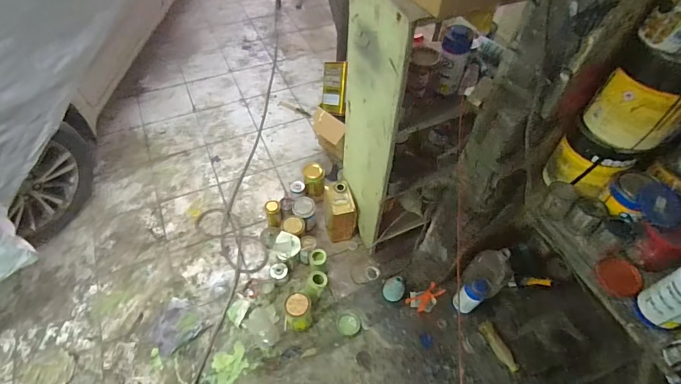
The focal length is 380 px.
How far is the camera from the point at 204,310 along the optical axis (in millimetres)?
1518

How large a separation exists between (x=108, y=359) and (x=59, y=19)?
1.329 metres

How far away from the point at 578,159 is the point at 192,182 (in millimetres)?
1637

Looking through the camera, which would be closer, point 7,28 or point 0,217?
point 0,217

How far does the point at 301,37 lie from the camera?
2687 millimetres

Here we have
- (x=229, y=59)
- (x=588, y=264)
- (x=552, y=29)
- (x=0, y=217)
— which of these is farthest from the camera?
(x=229, y=59)

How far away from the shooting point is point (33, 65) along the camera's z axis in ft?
4.629

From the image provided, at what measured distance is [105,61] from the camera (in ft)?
6.097

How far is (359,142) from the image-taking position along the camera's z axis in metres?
1.370

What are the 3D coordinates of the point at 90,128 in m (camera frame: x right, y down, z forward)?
(-1.180, -0.298, 1.756)

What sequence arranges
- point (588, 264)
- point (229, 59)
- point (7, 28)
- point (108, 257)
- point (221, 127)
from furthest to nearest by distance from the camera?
point (229, 59), point (221, 127), point (108, 257), point (7, 28), point (588, 264)

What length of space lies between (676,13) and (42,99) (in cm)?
192.8

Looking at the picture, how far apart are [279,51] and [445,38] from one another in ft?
5.781

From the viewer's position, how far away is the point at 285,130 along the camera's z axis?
2141 mm

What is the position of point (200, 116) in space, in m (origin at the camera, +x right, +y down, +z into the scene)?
(-0.811, -0.438, 2.171)

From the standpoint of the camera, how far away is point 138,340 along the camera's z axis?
1441 mm

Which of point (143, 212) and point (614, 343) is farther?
point (143, 212)

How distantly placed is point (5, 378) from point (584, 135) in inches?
78.80

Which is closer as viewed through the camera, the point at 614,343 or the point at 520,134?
the point at 520,134

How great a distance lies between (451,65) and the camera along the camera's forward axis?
3.647 feet

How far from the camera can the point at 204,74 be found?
7.874 feet

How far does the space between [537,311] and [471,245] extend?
0.419 meters

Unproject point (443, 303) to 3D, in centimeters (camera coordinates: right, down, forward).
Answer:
(40.0, 43.4, 150.8)
